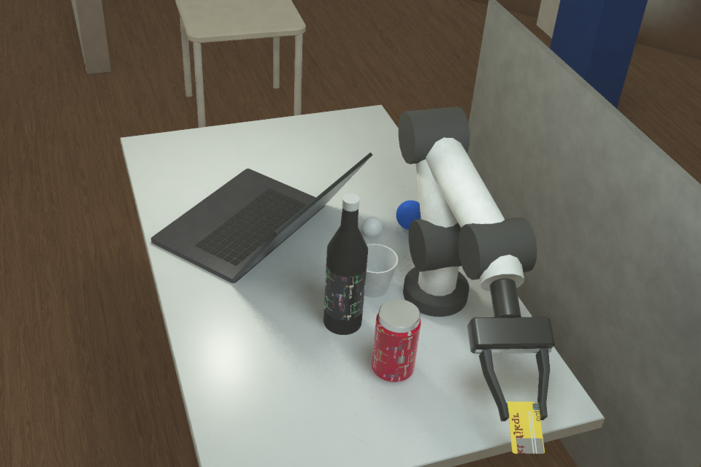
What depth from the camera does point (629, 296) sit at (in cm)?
189.2

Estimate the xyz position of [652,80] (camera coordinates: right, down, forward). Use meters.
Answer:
(1.407, -0.713, 3.973)

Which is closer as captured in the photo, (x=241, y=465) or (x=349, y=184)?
(x=241, y=465)

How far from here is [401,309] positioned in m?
1.51

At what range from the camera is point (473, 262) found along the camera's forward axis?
5.000ft

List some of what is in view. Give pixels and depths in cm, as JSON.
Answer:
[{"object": "ball", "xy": [372, 226], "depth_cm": 187.1}, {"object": "cup", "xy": [379, 263], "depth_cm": 177.4}]

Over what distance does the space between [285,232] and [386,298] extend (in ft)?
0.82

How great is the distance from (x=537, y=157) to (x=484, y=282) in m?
0.76

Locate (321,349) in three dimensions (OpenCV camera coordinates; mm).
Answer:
(-55, 222, 1623)

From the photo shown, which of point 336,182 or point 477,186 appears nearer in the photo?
point 477,186

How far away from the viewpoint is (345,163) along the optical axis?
2123 millimetres

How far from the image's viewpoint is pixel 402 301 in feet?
5.02

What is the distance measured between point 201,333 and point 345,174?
43.4 cm

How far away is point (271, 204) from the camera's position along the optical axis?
6.405 ft

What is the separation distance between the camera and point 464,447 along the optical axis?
1462 mm

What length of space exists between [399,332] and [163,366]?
1147 millimetres

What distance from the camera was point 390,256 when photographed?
68.92 inches

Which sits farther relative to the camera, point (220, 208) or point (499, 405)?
point (220, 208)
